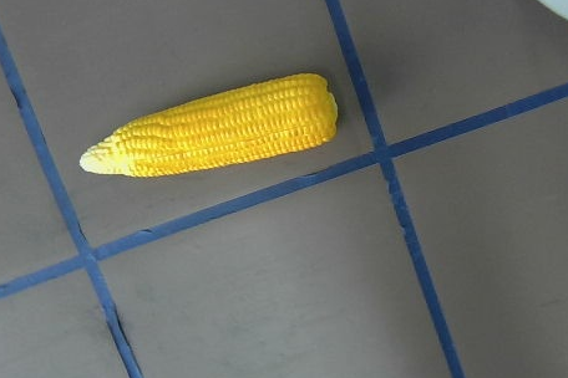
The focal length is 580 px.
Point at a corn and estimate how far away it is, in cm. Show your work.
Location: (285, 115)
Edges: (80, 163), (335, 103)
Apparent size = √((335 − 80)² + (163 − 103)²) = 262 px
Actual size ≈ 18.5 cm
Distance = focal length × actual size / apparent size = 580 × 18.5 / 262 = 41.0 cm
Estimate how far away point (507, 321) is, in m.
0.450
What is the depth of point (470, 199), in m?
0.437
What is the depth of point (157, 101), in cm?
42.7
